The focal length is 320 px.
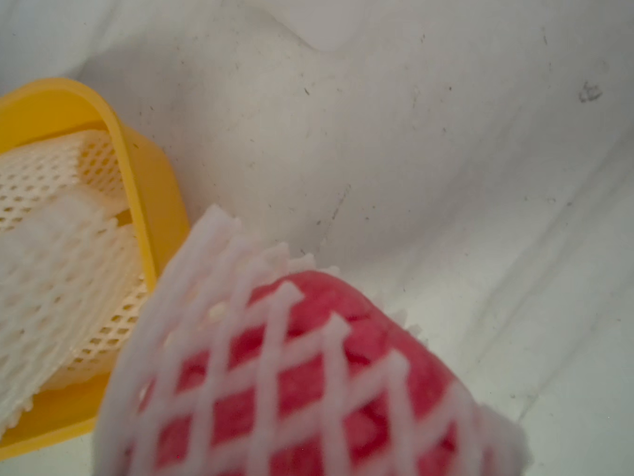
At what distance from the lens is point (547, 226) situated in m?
0.179

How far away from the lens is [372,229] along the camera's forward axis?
192mm

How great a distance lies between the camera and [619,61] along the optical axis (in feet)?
0.580

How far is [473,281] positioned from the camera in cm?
18.4

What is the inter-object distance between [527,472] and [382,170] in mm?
168

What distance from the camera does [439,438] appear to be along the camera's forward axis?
7.3 centimetres

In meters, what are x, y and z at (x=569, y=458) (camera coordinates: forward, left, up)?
(0.175, -0.128, -0.105)

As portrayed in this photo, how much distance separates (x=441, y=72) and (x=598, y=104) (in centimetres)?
8.3

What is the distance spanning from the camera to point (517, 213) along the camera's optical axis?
0.182 m

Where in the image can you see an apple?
(322,337)

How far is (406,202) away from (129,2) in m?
0.242

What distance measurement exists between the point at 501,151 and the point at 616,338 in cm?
10.6

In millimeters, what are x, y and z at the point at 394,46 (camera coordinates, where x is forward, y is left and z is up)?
(193, -47, 110)

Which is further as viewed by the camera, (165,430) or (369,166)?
(369,166)

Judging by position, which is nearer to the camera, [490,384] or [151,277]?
[151,277]

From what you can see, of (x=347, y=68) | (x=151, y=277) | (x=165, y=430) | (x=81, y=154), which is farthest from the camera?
(x=347, y=68)

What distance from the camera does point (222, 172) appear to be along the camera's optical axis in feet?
0.675

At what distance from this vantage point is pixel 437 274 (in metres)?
0.186
